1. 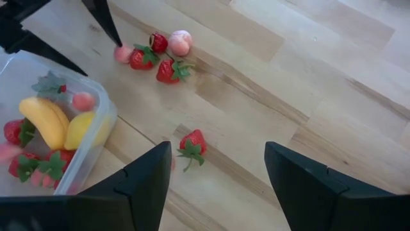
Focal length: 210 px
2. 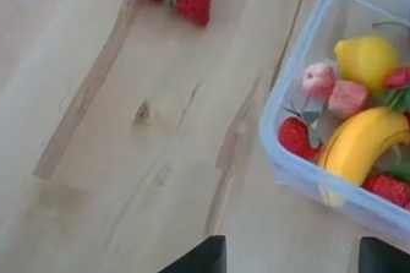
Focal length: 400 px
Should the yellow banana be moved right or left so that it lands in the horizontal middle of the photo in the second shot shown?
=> left
